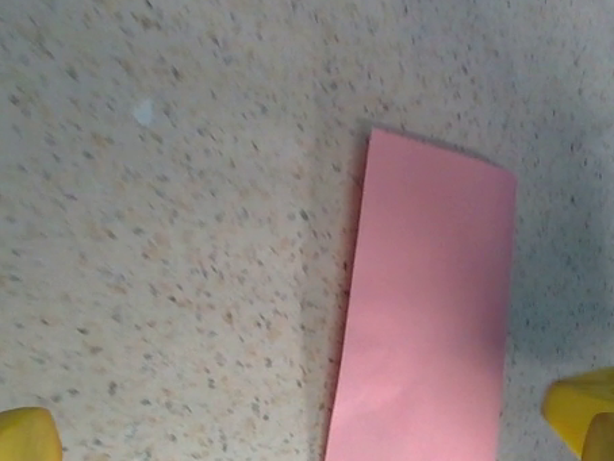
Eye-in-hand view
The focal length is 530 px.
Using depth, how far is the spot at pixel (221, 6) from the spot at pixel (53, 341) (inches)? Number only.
5.3
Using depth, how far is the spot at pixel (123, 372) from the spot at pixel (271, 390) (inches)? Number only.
2.3
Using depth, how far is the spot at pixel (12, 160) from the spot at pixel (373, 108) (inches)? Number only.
5.8
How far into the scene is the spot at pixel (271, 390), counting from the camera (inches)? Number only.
8.1
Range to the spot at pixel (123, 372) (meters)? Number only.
0.178
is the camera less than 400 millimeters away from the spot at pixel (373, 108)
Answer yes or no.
Yes
